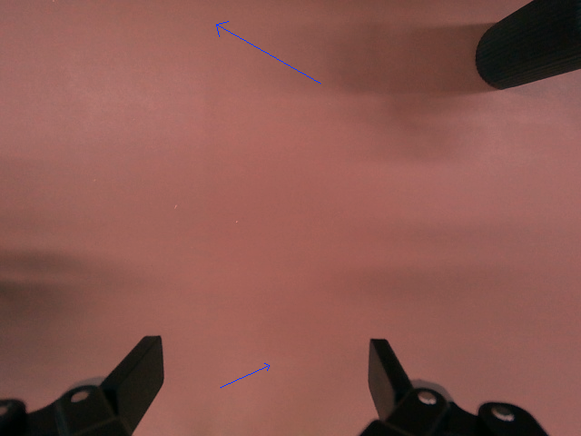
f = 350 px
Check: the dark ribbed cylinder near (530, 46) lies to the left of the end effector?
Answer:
No
